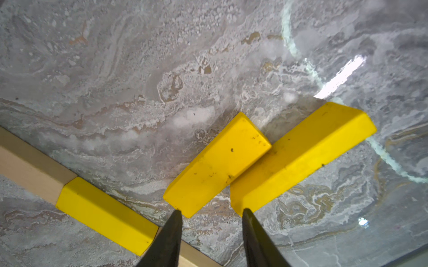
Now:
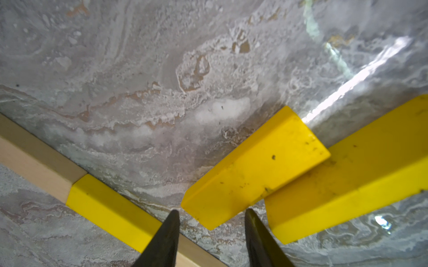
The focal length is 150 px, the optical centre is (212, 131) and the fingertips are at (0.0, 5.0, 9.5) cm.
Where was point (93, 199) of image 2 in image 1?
[83, 198]
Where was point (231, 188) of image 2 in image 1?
[203, 178]
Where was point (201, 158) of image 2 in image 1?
[179, 156]
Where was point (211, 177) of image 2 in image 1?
[187, 170]
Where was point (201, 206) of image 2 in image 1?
[180, 196]
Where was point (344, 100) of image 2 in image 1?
[280, 107]
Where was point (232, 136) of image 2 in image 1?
[203, 137]
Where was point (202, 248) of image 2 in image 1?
[184, 241]
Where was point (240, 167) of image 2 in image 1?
[208, 160]
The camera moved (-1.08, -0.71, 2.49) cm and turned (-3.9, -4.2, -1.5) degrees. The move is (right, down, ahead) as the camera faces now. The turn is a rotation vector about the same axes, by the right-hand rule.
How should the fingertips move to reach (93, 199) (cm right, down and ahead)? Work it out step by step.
Same point in image 1: (83, 198)
Lens distortion: small
With the camera's turn undone = (83, 198) rotated by (3.9, 4.2, 1.5) degrees = (103, 180)
Shift in y = 180 - 199 = -19 px
Pixels from centre = 180 - 131 = 49 px
Depth = (focal length × move down - pixels from centre × move ahead) / shift = (150 × (-0.71) - 49 × 2.49) / (-19) = (-106.5 - 122.01) / (-19) = -228.51 / (-19) = 12.0 cm
Right of the camera ≈ -9.6 cm
Down from the camera ≈ 5.1 cm
From the fingertips = (right, down, depth) - fingertips = (-9.6, 5.1, 12.0) - (0.0, 5.0, 9.5) = (-9.6, 0.1, 2.5) cm
If I closed now, would that point be between the fingertips? no
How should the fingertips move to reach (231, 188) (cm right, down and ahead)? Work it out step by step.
Same point in image 1: (203, 178)
Lens distortion: small
With the camera's turn undone = (203, 178) rotated by (3.9, 4.2, 1.5) degrees = (213, 167)
Shift in y = 167 - 188 = -21 px
Pixels from centre = 167 - 131 = 36 px
Depth = (focal length × move down - pixels from centre × move ahead) / shift = (150 × (-0.71) - 36 × 2.49) / (-21) = (-106.5 - 89.64) / (-21) = -196.14 / (-21) = 9.3 cm
Right of the camera = (x - centre x) × depth / focal length = (231 - 212) × 9.3 / 150 = 1.2 cm
Down from the camera = (y - centre y) × depth / focal length = (188 - 131) × 9.3 / 150 = 3.5 cm
From the fingertips = (right, down, depth) - fingertips = (1.2, 3.5, 9.3) - (0.0, 5.0, 9.5) = (1.2, -1.5, -0.2) cm
If I closed now, would that point be between the fingertips? maybe
